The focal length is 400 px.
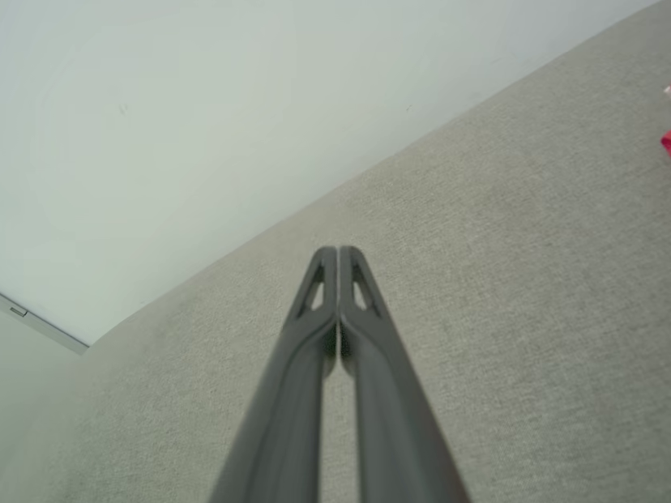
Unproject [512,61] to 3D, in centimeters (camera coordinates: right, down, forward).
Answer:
(26.5, -28.5, 57.6)

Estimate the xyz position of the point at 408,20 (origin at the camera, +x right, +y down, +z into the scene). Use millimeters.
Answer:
(104, -331, 549)

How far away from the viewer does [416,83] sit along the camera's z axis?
60.3cm

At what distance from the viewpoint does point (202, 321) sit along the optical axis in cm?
46.5

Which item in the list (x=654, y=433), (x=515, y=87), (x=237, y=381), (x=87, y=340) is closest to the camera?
(x=654, y=433)

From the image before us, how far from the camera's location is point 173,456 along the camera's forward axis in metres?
0.33

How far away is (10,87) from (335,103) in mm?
555

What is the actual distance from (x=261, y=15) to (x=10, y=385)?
101.5 centimetres

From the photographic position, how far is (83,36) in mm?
583

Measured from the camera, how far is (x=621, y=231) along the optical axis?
22.3cm

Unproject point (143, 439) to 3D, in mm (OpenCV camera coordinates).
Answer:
(-180, 176, 372)

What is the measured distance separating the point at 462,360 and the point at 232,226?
2.104 ft

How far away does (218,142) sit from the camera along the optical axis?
0.68 metres

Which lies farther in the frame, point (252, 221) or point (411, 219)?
point (252, 221)

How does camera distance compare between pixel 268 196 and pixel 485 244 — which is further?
pixel 268 196

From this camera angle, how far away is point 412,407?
0.06 meters

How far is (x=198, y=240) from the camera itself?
32.53 inches

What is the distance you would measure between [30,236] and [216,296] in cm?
64.0

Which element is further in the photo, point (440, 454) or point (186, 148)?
point (186, 148)

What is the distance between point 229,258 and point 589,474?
50.3 cm

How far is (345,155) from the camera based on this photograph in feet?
2.25

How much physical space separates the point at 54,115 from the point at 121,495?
63.5cm

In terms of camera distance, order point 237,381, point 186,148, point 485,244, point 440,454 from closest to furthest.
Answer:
point 440,454 < point 485,244 < point 237,381 < point 186,148
